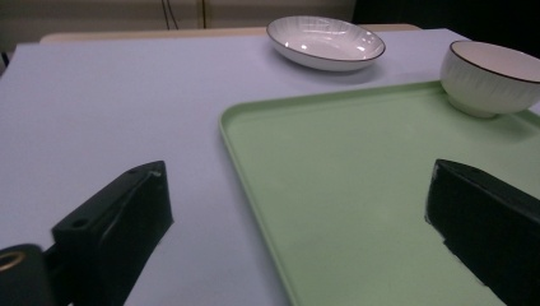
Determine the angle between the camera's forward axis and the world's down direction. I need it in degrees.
Roughly 48 deg
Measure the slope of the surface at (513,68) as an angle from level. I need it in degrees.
Roughly 66 deg
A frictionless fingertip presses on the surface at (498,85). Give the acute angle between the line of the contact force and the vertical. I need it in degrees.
Roughly 81 deg
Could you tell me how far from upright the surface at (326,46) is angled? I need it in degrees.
Roughly 85 deg
